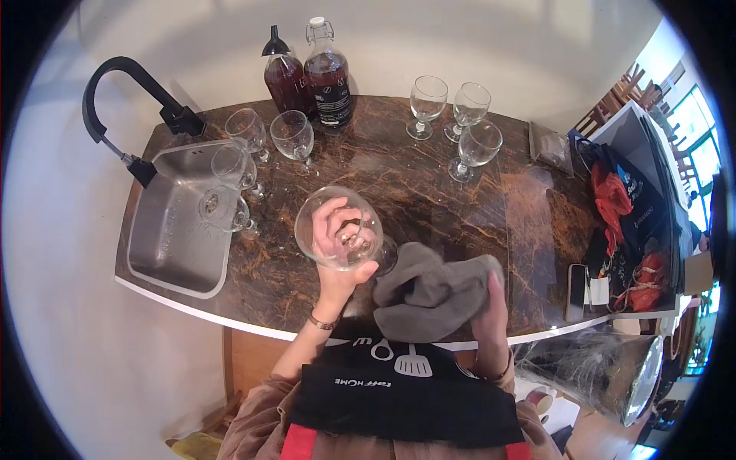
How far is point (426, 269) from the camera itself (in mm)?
255

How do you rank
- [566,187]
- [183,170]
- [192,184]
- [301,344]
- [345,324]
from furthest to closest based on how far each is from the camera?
[192,184] > [183,170] > [566,187] > [345,324] > [301,344]

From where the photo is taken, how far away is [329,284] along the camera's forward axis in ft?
0.897

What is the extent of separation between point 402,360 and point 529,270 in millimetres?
389

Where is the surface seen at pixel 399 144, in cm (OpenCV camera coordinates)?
(7.7, -19.8, 53.4)

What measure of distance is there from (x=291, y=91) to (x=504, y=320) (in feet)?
1.858

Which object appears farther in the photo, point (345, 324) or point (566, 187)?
point (566, 187)

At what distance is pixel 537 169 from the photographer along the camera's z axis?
20.27 inches

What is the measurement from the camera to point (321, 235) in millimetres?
268

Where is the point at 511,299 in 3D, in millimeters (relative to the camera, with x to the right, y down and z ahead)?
(321, 159, 438)

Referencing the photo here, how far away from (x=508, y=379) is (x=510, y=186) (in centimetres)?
43.7

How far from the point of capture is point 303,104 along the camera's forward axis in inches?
19.28

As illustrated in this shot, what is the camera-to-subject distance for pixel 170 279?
1.763 ft

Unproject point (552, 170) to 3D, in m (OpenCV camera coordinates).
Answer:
(0.537, -0.165, 0.514)

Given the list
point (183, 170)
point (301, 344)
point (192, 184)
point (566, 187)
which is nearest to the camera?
point (301, 344)

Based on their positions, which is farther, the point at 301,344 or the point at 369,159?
the point at 369,159

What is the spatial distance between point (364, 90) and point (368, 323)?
1.896ft

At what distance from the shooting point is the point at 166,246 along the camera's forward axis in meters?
0.627

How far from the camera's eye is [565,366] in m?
0.370

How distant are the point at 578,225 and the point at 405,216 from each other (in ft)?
1.701

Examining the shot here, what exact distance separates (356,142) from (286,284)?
358mm

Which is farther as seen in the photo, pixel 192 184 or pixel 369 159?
pixel 192 184

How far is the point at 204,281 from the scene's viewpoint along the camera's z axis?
0.544m
